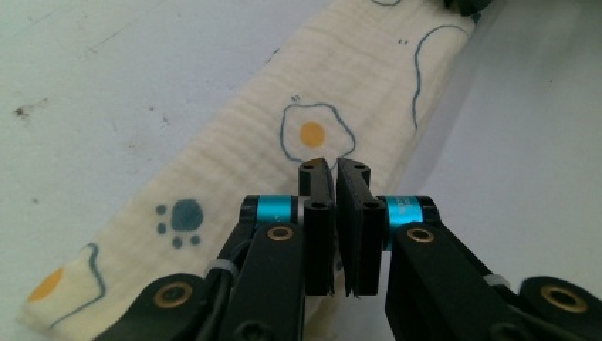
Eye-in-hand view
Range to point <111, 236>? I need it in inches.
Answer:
3.5 inches from the camera.
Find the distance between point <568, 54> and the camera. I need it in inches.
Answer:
It's about 7.1 inches away.
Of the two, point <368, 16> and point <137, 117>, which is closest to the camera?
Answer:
Going with point <137, 117>.
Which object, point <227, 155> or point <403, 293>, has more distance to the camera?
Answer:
Point <227, 155>, it's more distant.
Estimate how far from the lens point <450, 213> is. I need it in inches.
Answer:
Roughly 5.0 inches.
